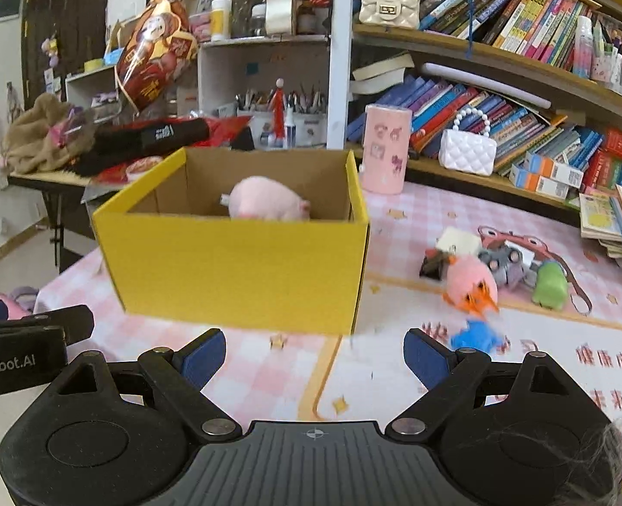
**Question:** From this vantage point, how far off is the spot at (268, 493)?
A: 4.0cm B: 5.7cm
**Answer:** A

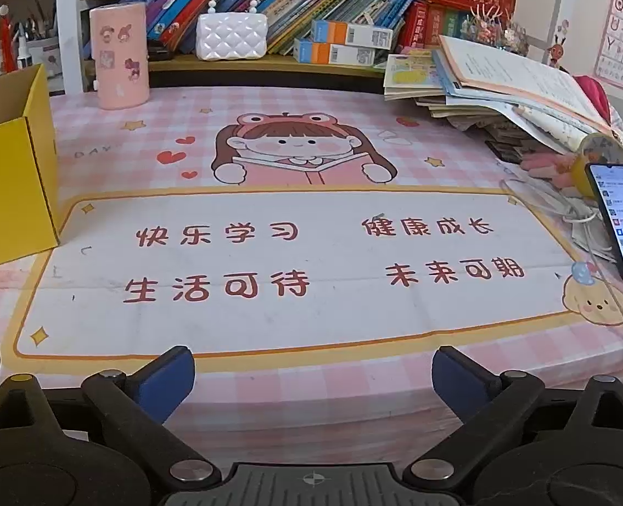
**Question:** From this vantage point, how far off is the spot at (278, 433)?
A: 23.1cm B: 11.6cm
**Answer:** A

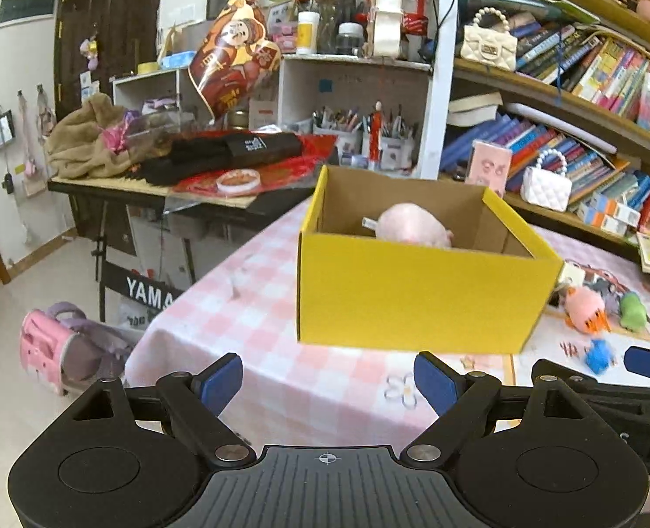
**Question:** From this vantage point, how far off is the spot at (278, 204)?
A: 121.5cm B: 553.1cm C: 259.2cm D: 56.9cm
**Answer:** D

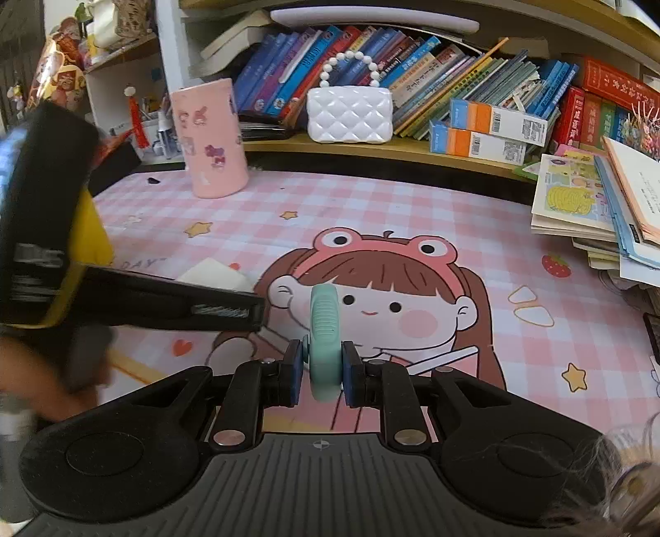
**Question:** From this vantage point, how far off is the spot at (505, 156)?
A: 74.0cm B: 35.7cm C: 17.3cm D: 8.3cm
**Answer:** B

